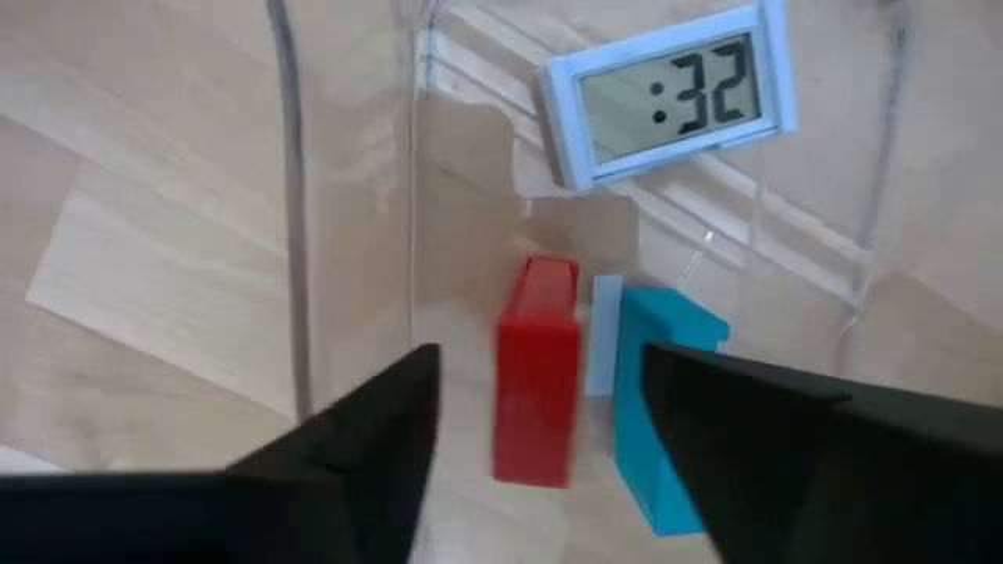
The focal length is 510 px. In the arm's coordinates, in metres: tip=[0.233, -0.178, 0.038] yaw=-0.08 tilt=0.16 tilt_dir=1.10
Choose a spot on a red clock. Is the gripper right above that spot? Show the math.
Red clock: pixel (538, 372)
Where the gripper would land: (549, 367)
Error right in the picture ≈ -0.003 m
Error up in the picture ≈ 0.002 m
Picture right, in the arm's axes = (cos(yaw), sin(yaw)) = (cos(-0.08), sin(-0.08)) = (0.997, -0.080)
Picture up, in the arm's axes = (-sin(yaw), cos(yaw)) = (0.080, 0.997)
Move = error right × picture right + error up × picture up = -0.003 × (0.997, -0.080) + 0.002 × (0.080, 0.997) = (-0.003, 0.002) m
Target = tip + move = (0.233, -0.178) + (-0.003, 0.002) = (0.230, -0.176) m
Distance to move = √((-0.003)² + 0.002²) = 0.004 m
Lined up (within 0.02 m)? 0.004 < 0.02, so yes
